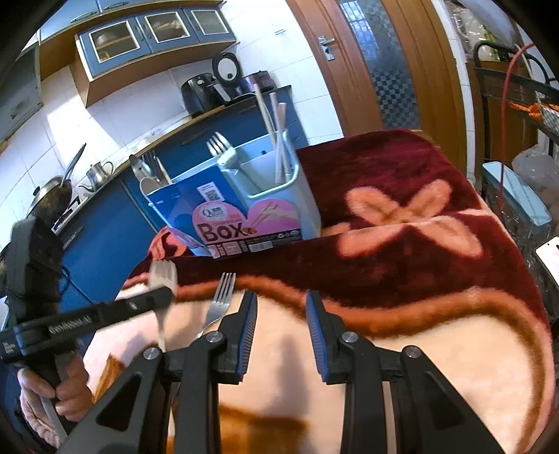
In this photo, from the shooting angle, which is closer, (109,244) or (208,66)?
(109,244)

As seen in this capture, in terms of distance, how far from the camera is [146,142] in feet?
2.77

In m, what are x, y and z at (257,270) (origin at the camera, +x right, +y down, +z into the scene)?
(-0.023, 0.029, 0.217)

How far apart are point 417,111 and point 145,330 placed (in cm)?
151.0

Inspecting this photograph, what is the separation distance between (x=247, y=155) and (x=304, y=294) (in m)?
0.16

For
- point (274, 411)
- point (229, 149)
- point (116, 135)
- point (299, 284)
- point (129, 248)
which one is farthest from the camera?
point (116, 135)

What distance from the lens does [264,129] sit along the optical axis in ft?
3.65

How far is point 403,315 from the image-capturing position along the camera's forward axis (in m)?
0.12

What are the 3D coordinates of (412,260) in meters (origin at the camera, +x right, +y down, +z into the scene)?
(0.109, 0.015, 0.152)

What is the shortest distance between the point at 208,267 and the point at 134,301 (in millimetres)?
121

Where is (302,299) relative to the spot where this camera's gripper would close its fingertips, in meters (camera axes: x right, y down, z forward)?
(0.017, 0.010, 0.041)

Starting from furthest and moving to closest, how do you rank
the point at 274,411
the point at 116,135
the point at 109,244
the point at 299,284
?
1. the point at 116,135
2. the point at 109,244
3. the point at 299,284
4. the point at 274,411

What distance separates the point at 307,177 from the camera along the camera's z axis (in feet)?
1.12

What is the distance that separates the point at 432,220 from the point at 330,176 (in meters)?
0.18

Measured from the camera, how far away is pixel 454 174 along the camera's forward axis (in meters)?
0.20

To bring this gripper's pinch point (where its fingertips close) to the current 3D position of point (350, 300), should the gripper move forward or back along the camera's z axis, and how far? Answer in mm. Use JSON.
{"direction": "forward", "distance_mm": 23}

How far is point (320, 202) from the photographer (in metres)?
0.28

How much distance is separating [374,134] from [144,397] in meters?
0.51

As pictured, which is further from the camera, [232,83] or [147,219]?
[232,83]

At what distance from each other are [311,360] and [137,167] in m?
0.30

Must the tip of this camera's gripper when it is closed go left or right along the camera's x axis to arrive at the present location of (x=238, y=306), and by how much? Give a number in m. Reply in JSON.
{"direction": "left", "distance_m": 0.040}

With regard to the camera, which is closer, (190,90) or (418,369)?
(418,369)

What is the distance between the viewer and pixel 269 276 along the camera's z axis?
0.20 meters

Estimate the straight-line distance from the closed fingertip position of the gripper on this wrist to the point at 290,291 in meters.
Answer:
0.05

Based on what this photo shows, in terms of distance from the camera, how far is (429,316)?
113 mm

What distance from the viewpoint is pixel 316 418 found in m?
0.10

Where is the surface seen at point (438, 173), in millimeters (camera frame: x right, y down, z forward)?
(206, -89, 213)
